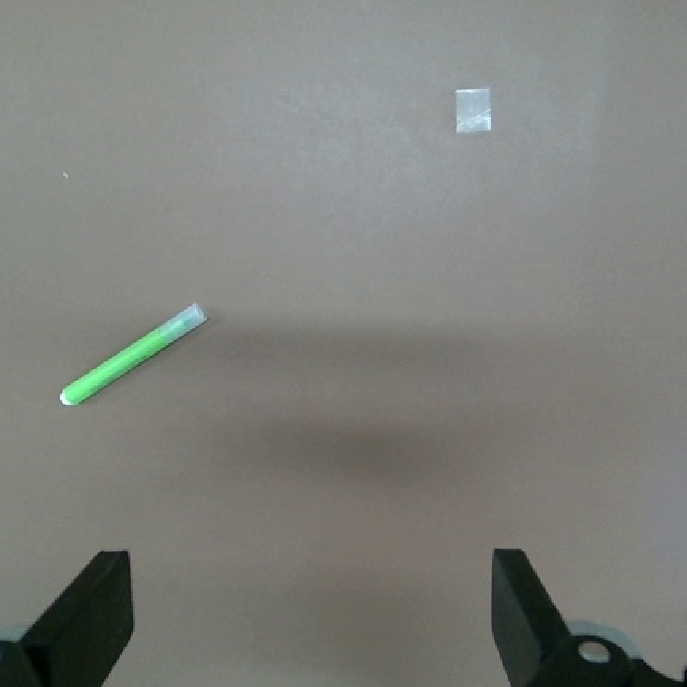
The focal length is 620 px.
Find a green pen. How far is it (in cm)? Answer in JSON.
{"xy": [173, 330], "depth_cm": 46.7}
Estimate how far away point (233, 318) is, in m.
0.471
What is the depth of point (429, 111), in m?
0.440
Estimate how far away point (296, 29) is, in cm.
43.2
